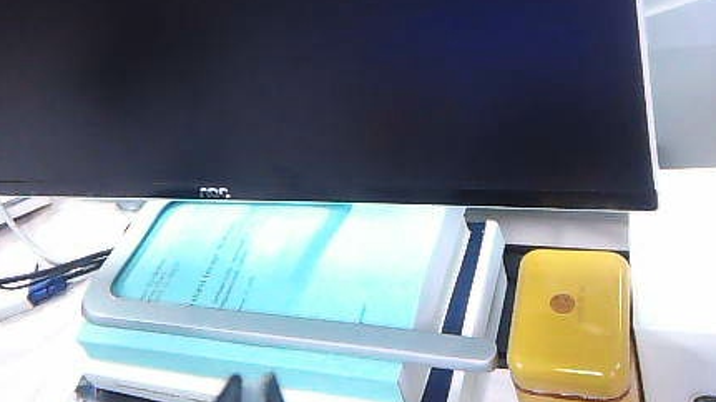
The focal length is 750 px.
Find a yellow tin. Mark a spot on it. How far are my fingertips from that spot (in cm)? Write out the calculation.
Where the fingertips would meet: pixel (251, 388), depth ≈ 9.6 cm
Yellow tin: pixel (572, 366), depth ≈ 38.4 cm
Forward = object depth - fingertip depth = 38.4 - 9.6 = 28.8 cm
Right of the fingertips ≈ 13.6 cm
Down from the fingertips ≈ 10.1 cm
Total distance = √(forward² + right² + down²) = √(28.8² + 13.6² + 10.1²) = 33.4 cm
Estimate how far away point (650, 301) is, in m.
0.408
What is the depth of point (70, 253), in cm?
80.7
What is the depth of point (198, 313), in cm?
53.2
